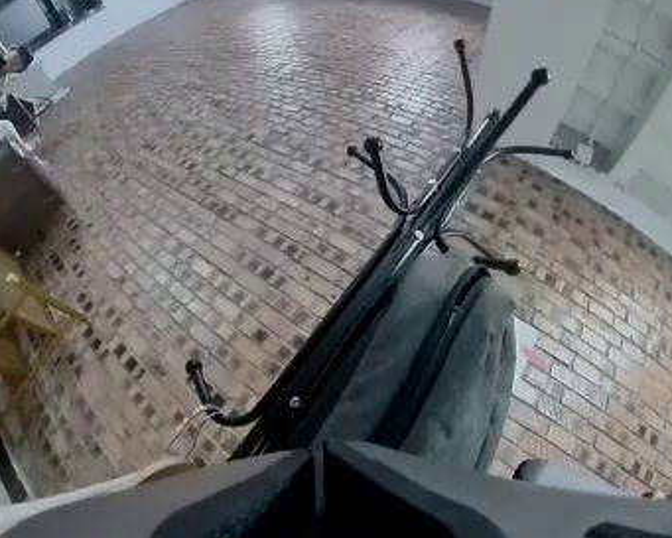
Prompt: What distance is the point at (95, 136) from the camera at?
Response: 63.3 inches

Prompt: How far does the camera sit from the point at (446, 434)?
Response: 5.2 inches

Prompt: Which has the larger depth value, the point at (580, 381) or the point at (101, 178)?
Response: The point at (101, 178)

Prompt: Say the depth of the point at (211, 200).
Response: 46.2 inches

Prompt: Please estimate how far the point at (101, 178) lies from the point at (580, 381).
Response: 90.4 inches

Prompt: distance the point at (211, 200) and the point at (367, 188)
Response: 25.1 inches

